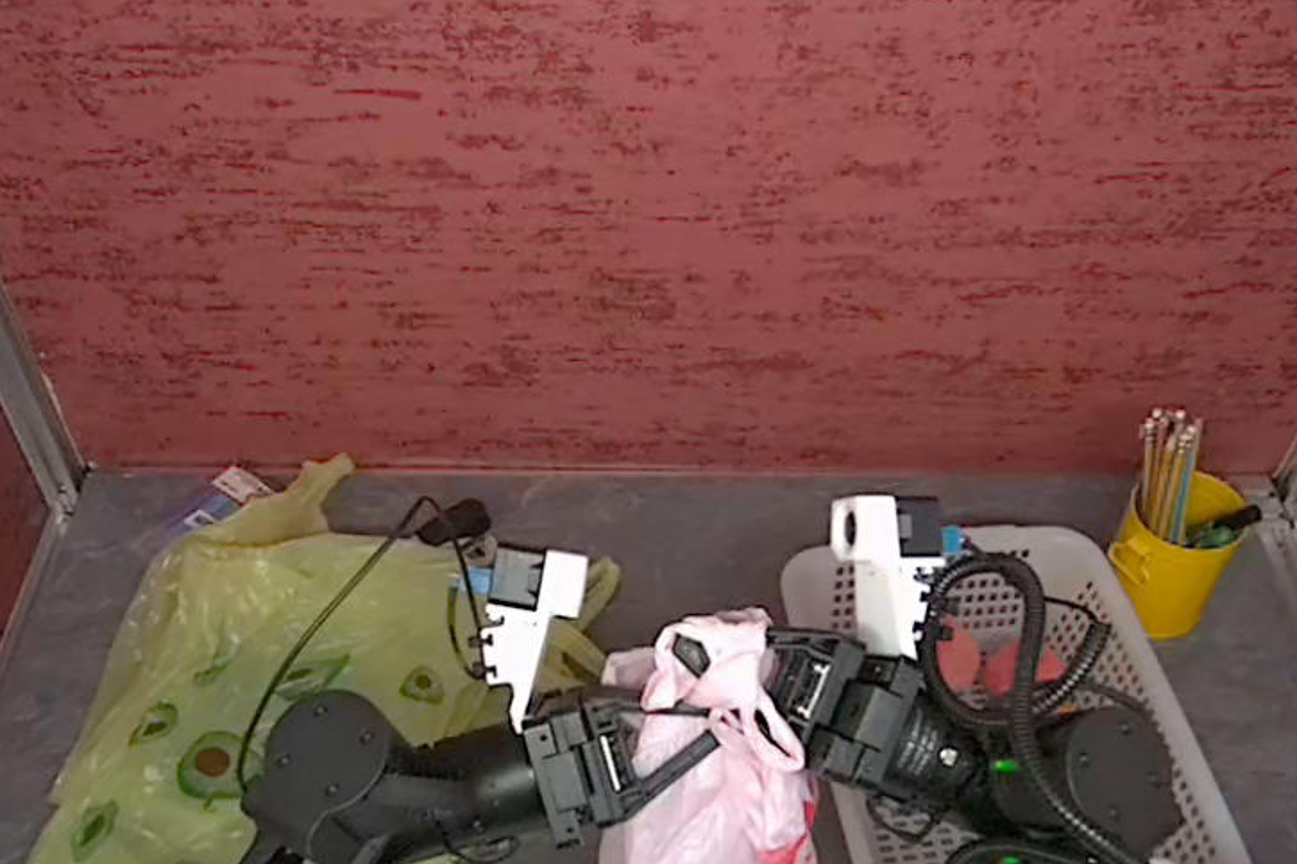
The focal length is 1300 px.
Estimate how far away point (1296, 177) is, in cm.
102.1
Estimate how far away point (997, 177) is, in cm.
101.3
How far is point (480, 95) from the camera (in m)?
0.953
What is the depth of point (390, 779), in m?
0.560
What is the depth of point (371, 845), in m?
0.600
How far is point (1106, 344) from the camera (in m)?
1.134
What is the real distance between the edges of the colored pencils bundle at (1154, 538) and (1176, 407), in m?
0.107
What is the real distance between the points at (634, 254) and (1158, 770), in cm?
65.1
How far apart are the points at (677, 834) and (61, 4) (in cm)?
74.0
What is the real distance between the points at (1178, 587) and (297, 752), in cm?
79.1
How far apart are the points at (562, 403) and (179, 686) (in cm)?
42.0
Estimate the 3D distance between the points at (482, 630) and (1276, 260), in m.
0.821
